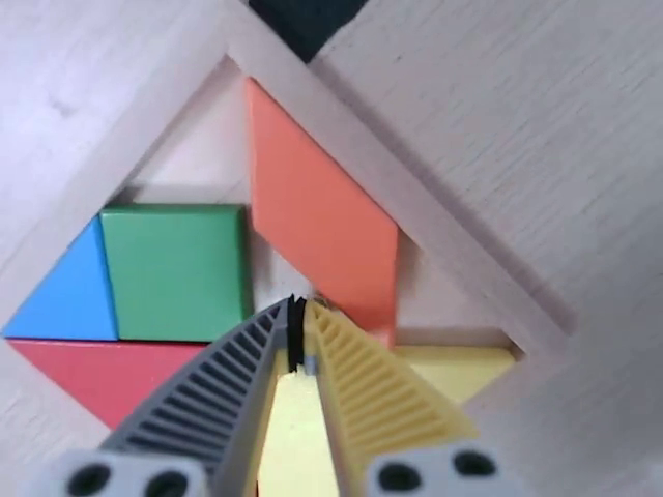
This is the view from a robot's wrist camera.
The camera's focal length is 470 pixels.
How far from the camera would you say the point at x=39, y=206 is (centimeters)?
about 12.7 centimetres

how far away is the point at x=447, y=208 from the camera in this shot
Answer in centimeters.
about 11.9 centimetres

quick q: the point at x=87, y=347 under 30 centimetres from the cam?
yes

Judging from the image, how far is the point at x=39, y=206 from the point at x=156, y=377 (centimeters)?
about 5.6 centimetres

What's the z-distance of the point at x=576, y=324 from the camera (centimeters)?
about 12.5 centimetres

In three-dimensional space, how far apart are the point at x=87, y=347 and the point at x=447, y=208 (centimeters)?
about 10.3 centimetres

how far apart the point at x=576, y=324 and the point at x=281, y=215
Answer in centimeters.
about 8.2 centimetres

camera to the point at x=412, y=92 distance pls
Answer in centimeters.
about 11.2 centimetres

